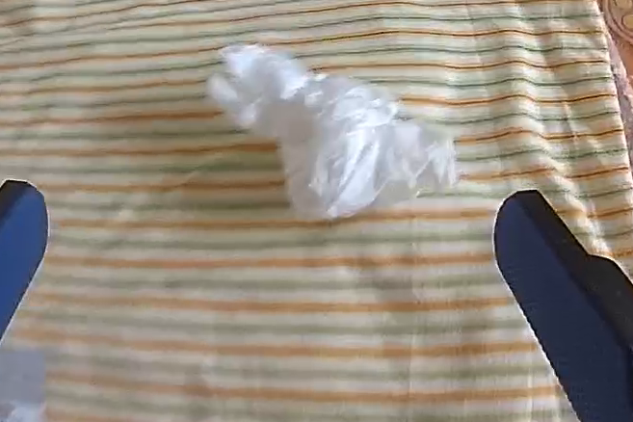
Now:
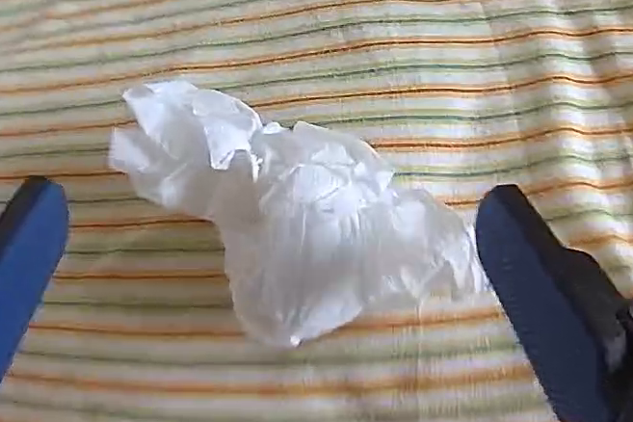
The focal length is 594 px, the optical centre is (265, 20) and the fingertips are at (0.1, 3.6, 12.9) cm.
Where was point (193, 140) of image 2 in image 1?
[269, 80]
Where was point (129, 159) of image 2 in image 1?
[223, 93]
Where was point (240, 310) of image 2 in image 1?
[293, 195]
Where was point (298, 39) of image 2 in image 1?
[334, 26]
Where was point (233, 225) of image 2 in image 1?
[290, 142]
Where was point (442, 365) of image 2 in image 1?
[429, 248]
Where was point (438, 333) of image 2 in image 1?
[427, 224]
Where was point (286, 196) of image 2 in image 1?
[330, 116]
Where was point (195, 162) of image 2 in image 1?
[269, 95]
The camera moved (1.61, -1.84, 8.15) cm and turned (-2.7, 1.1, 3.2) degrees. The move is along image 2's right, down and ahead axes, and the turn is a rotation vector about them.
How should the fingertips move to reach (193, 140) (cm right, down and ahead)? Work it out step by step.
In image 1: (269, 80)
Lens distortion: small
With the camera's turn undone = (269, 80) rotated by (2.7, -1.1, -3.2) degrees = (260, 52)
Disparity in y = 52 - 140 = -88 px
Pixels from centre = 52 - 20 = 32 px
Depth = (focal length · move down - pixels from centre · move ahead) / disparity = (594 · (-1.84) - 32 · 8.15) / (-88) = (-1092.96 - 260.8) / (-88) = -1353.76 / (-88) = 15.4 cm
Right of the camera = (x - centre x) · depth / focal length = (193 - 265) · 15.4 / 594 = -1.9 cm
Down from the camera = (y - centre y) · depth / focal length = (140 - 20) · 15.4 / 594 = 3.1 cm
Offset = (right, down, depth) - fingertips = (-1.9, 3.1, 15.4) - (0.1, 3.6, 12.9) = (-2.0, -0.5, 2.5) cm
Between the fingers? no
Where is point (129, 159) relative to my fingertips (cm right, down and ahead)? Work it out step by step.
In image 1: (223, 93)
Lens distortion: small
With the camera's turn undone = (223, 93) rotated by (2.7, -1.1, -3.2) degrees = (215, 67)
Disparity in y = 67 - 159 = -92 px
Pixels from centre = 67 - 20 = 47 px
Depth = (focal length · move down - pixels from centre · move ahead) / disparity = (594 · (-1.84) - 47 · 8.15) / (-92) = (-1092.96 - 383.05) / (-92) = -1476.01 / (-92) = 16.0 cm
Right of the camera ≈ -3.8 cm
Down from the camera ≈ 3.9 cm
Offset = (right, down, depth) - fingertips = (-3.8, 3.9, 16.0) - (0.1, 3.6, 12.9) = (-3.9, 0.3, 3.1) cm
Between the fingers? no
